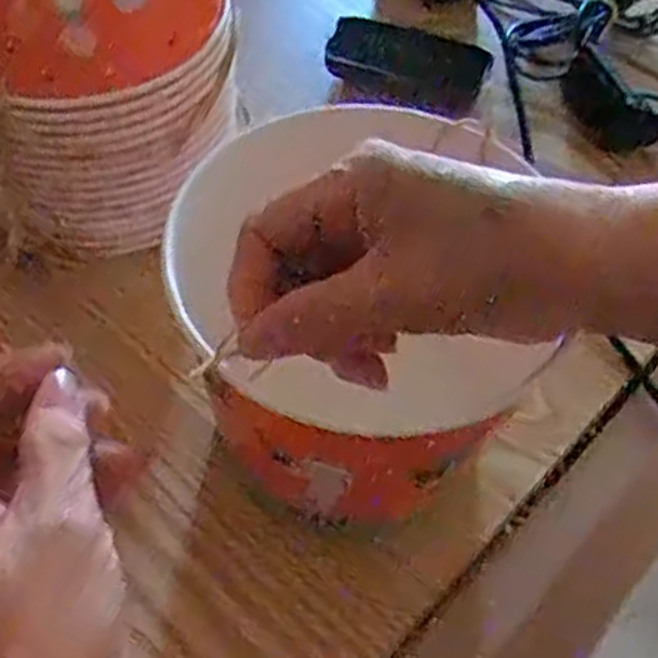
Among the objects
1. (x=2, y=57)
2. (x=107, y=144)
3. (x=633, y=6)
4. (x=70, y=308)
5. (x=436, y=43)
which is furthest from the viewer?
(x=633, y=6)

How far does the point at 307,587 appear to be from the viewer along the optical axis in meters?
0.399

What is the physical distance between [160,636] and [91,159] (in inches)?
9.12

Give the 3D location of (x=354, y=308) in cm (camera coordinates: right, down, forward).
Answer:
(0.9, -0.7, 30.2)

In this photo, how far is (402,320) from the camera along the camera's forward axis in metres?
0.304

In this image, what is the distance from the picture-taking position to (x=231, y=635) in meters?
0.387

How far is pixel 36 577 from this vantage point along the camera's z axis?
0.787 feet

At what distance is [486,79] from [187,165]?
229 mm

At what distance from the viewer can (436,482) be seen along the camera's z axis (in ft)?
1.393

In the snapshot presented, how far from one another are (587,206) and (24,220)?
0.311 m

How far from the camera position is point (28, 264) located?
1.613 feet

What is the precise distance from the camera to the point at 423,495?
16.62 inches

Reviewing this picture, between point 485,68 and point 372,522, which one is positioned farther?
point 485,68

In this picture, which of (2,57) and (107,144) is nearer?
(2,57)

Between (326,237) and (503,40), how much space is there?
0.389 m

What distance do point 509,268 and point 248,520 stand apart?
0.186 metres

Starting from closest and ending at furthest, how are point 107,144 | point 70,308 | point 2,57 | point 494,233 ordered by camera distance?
1. point 494,233
2. point 2,57
3. point 107,144
4. point 70,308

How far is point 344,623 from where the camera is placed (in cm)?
39.3

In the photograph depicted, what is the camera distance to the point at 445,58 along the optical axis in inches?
22.53

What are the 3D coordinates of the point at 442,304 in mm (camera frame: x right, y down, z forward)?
(38, -8, 300)

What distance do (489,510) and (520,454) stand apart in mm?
33

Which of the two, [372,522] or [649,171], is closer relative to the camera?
[372,522]

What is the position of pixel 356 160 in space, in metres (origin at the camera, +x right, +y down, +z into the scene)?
(0.009, -0.054, 0.285)
